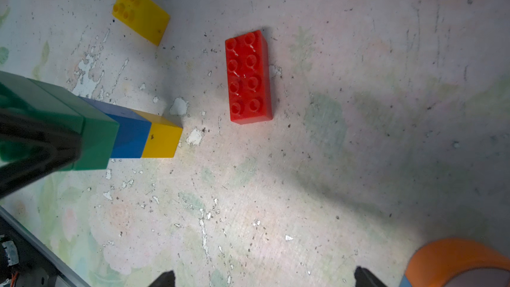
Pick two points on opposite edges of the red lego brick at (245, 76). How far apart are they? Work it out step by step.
Real size ≈ 3.4 cm
Endpoints: (227, 78), (268, 75)
Size in the image = √((268 - 227)² + (78 - 75)²) = 41 px
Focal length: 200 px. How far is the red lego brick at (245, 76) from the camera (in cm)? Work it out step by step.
Distance = focal length · real size / size in the image = 200 · 3.4 / 41 = 16.6 cm
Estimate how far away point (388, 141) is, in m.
0.148
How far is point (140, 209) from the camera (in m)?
0.230
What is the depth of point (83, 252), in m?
0.266
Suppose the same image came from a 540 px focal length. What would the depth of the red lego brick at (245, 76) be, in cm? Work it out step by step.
Distance = focal length · real size / size in the image = 540 · 3.4 / 41 = 44.8 cm
